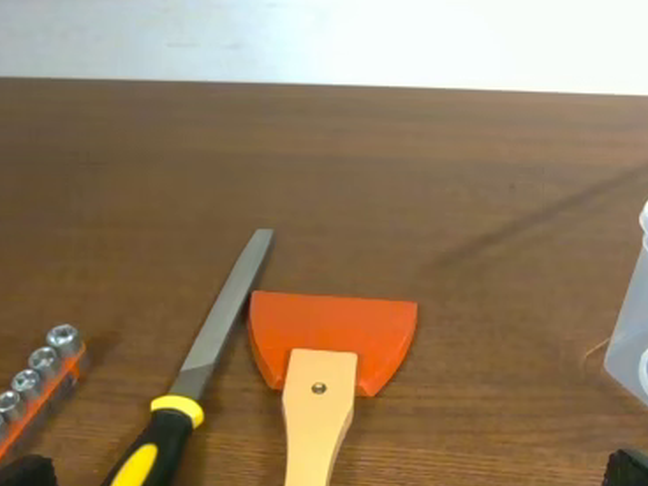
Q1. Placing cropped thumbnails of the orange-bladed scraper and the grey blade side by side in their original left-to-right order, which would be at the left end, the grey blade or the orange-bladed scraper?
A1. The grey blade

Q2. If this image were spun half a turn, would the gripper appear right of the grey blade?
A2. No

